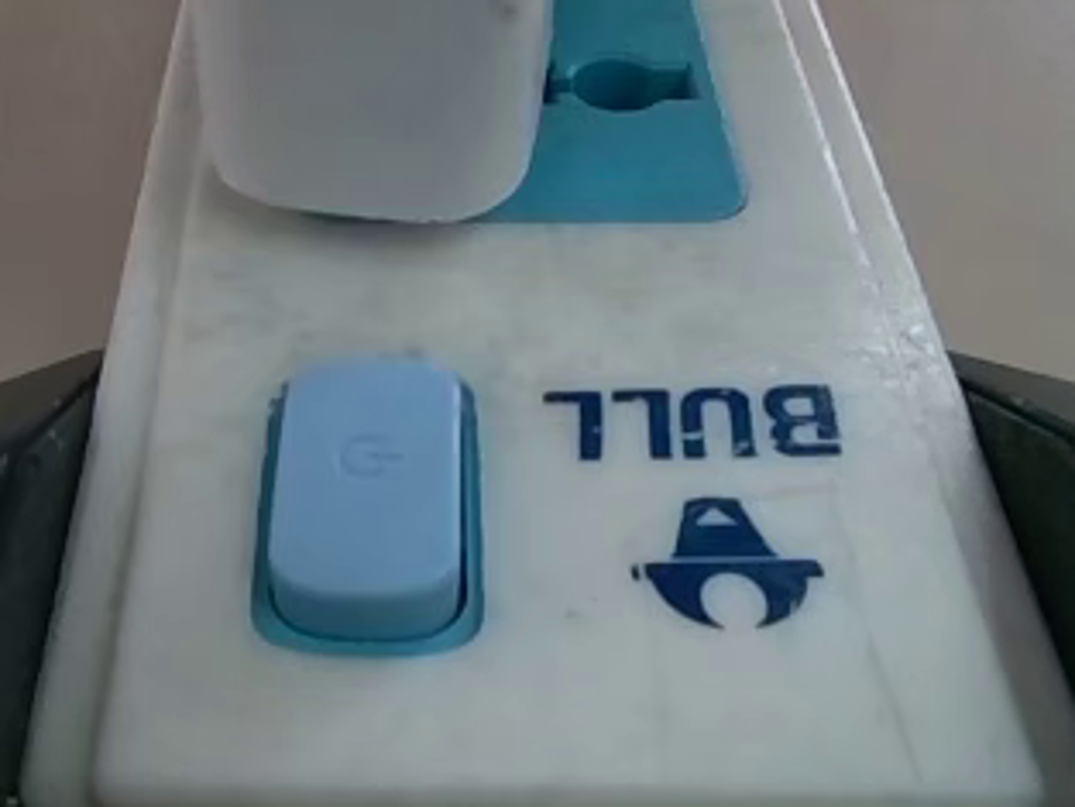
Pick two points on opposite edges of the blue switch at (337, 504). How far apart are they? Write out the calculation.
Real span ≈ 1.2 cm
Edge pixels: (262, 504), (472, 504)
Span in pixels = 472 − 262 = 210 px
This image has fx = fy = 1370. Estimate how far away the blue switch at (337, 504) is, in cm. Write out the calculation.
Distance = focal length × real span ÷ span in pixels = 1370 × 1.2 ÷ 210 = 7.8 cm
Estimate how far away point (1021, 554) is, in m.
0.08
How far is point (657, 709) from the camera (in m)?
0.07
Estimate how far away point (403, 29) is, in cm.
8.6
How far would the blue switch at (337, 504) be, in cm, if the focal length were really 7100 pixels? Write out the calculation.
Distance = focal length × real span ÷ span in pixels = 7100 × 1.2 ÷ 210 = 40.6 cm
